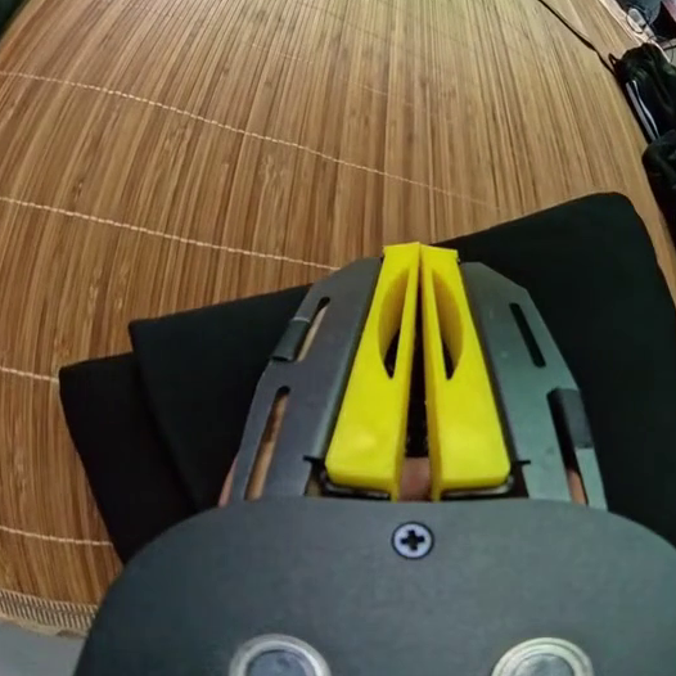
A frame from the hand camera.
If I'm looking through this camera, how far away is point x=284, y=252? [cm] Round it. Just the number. 19
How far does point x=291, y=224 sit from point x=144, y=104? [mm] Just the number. 111
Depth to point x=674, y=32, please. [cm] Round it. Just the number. 92
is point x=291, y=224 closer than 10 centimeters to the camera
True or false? false
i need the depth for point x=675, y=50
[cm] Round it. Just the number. 93
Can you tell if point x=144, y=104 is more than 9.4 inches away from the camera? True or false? false
